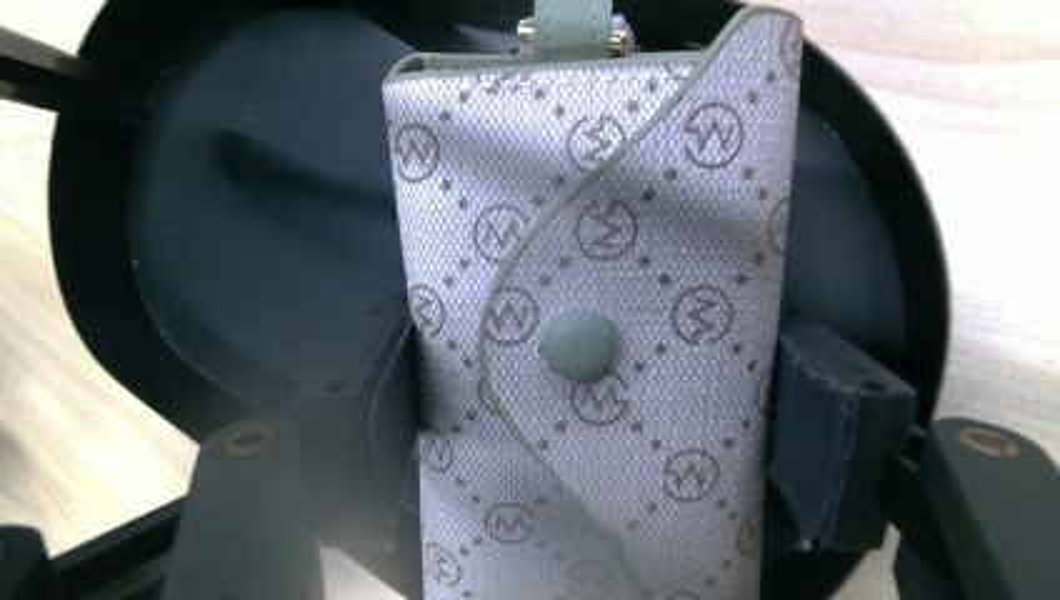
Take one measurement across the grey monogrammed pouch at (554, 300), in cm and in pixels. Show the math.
Real size ≈ 5.4 cm
Edge pixels: (408, 300), (778, 300)
Apparent size = 778 − 408 = 370 px
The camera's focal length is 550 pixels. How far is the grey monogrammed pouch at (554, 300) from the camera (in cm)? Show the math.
Distance = focal length × real size ÷ apparent size = 550 × 5.4 ÷ 370 = 8.0 cm
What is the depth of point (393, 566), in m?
0.140
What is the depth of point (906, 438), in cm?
6.7
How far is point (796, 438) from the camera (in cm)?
7.7
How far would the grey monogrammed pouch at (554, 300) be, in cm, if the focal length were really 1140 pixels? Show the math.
Distance = focal length × real size ÷ apparent size = 1140 × 5.4 ÷ 370 = 16.6 cm
